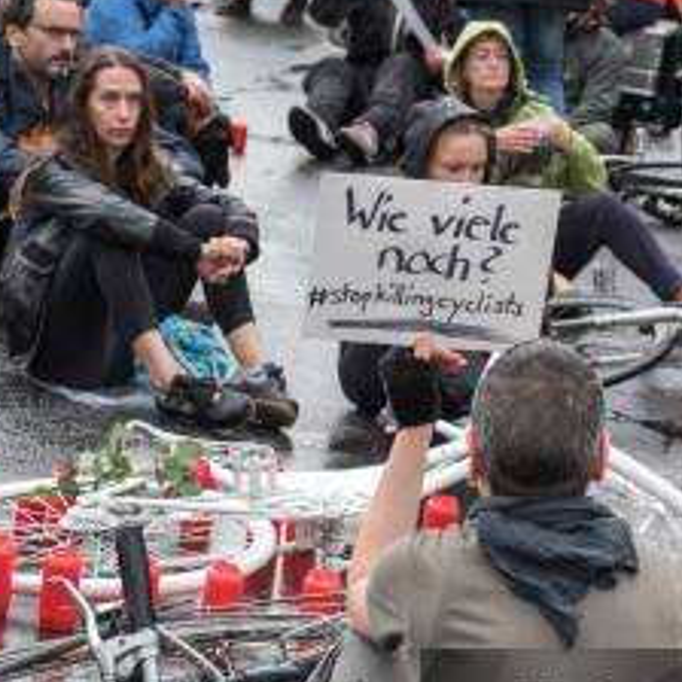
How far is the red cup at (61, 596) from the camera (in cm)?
743.8
